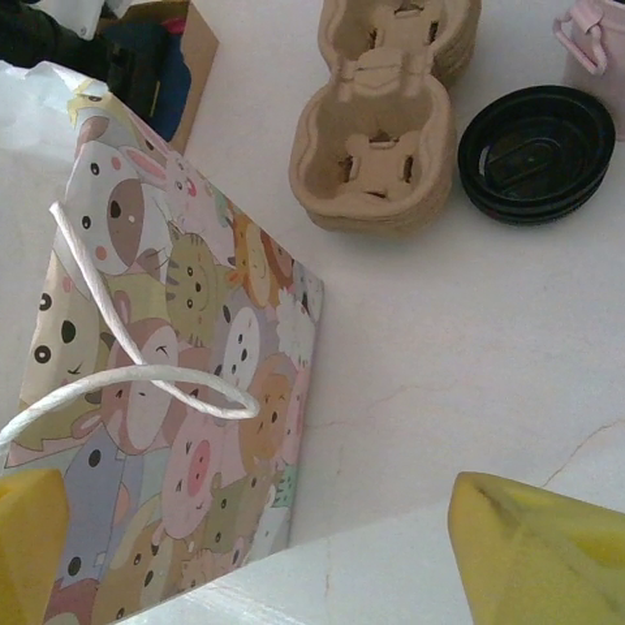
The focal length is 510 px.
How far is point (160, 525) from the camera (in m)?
0.219
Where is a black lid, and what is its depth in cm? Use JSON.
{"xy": [535, 152], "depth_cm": 34.4}
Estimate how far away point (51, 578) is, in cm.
9.0
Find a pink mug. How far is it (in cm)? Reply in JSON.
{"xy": [616, 44], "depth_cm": 28.1}
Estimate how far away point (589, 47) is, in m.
0.293
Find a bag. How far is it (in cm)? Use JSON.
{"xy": [180, 491], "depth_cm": 23.1}
